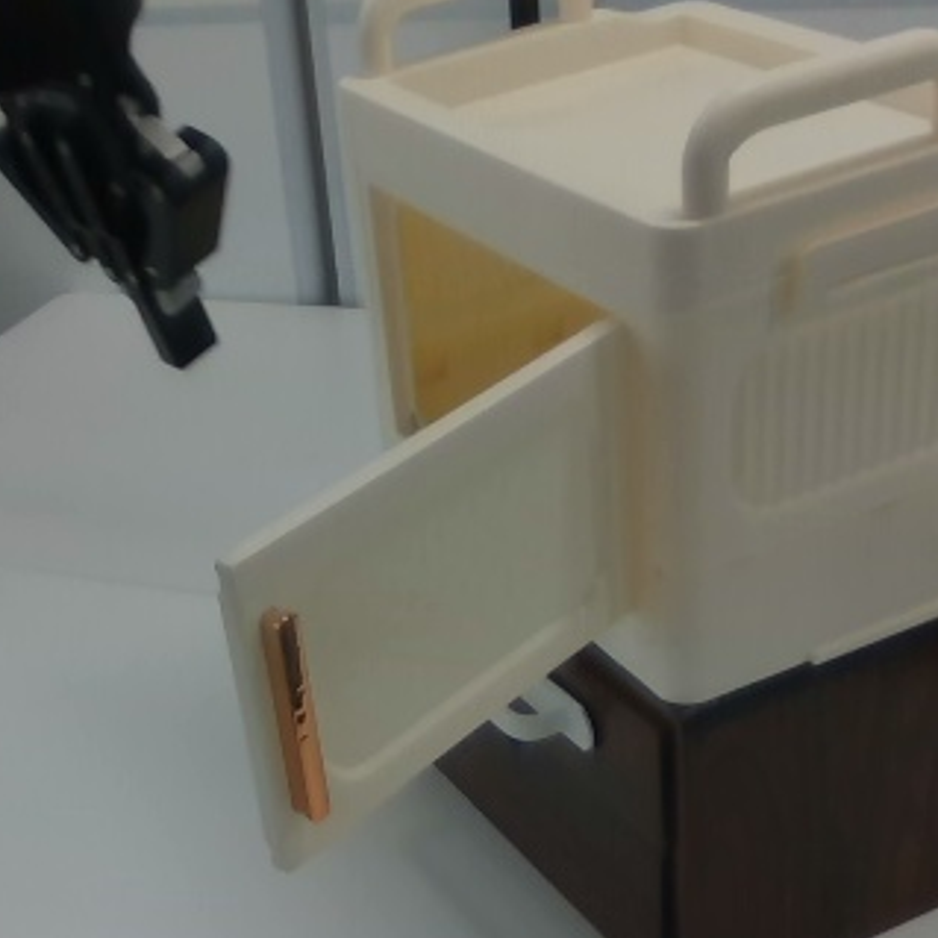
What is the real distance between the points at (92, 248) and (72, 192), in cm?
2.8
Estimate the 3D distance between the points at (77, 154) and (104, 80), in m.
0.031
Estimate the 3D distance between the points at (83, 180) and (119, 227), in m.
0.021
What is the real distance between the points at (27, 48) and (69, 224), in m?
0.088
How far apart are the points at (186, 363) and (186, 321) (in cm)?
2.0
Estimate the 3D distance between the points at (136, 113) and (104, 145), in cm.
1.6
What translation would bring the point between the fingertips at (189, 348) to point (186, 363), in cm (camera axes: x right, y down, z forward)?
-0.1, 0.7, -0.8
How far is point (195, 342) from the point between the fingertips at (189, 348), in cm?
1.8
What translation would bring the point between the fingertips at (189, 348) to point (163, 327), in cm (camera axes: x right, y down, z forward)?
-0.9, -0.4, -2.1
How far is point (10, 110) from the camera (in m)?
0.647
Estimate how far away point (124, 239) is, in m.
0.642
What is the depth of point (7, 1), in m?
0.570
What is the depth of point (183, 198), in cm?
60.2
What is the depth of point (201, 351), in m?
0.690
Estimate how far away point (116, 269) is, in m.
0.667
